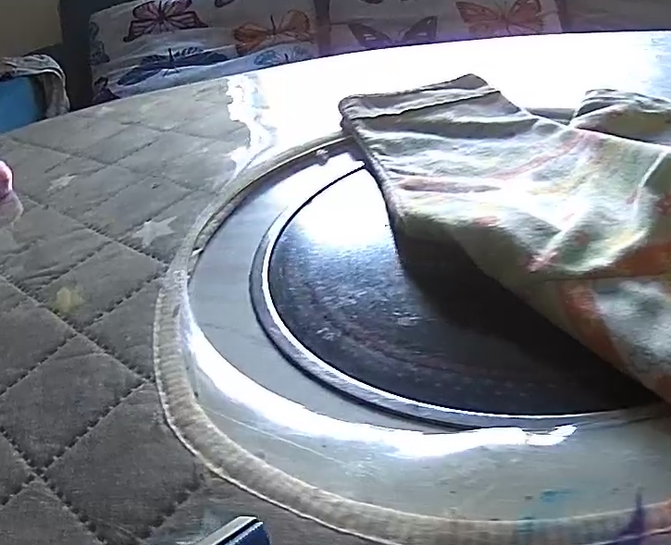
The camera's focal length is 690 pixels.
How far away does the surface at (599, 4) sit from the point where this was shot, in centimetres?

163.7 cm.

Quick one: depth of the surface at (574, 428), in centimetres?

The camera is 18.7 cm from the surface at (574, 428).

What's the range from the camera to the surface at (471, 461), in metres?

Its depth is about 0.183 m.

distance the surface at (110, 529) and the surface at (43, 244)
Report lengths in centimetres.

I'd say 21.7 cm.

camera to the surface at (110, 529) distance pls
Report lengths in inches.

7.2 in, roughly.

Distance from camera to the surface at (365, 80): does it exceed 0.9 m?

No

